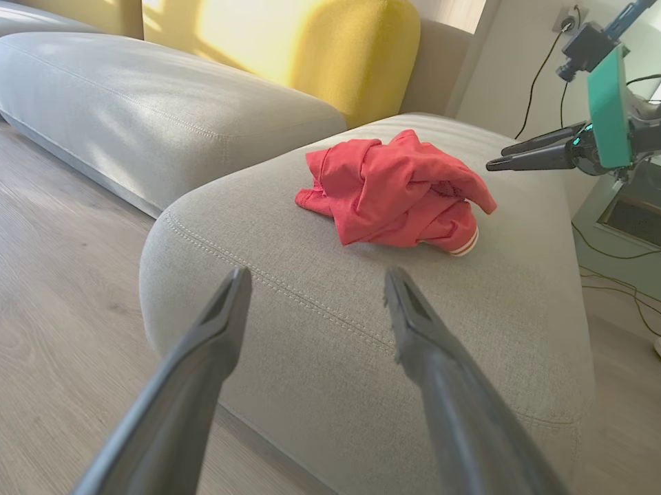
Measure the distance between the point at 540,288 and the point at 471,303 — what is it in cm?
11.0

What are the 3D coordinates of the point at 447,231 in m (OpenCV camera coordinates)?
(0.126, -0.018, 0.364)

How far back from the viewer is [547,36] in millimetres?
1170

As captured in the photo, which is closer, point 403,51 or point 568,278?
point 568,278

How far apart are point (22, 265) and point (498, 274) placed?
91.6cm

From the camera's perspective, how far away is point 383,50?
968mm

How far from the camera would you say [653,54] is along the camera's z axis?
1042mm

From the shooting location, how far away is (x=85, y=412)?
505 millimetres

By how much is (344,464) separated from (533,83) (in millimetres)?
1438

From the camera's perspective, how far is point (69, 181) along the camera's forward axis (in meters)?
0.995

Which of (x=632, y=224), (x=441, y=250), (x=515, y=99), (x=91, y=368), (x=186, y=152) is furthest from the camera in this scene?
(x=515, y=99)

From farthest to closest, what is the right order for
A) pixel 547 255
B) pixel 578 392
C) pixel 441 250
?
1. pixel 547 255
2. pixel 441 250
3. pixel 578 392

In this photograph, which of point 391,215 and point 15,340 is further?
point 15,340

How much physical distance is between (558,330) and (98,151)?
1006mm

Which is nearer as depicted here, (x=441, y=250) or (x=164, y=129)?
(x=441, y=250)

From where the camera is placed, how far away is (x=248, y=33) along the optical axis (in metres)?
1.120

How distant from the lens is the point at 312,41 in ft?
3.319

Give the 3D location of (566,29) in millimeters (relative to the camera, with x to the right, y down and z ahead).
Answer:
(825, -765, 1129)

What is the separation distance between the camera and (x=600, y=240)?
1.209 metres

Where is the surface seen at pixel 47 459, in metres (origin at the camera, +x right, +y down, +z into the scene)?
(-0.389, 0.292, 0.446)

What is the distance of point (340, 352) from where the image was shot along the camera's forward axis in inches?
12.55

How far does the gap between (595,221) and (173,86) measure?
4.666 feet

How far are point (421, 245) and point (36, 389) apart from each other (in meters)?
0.625
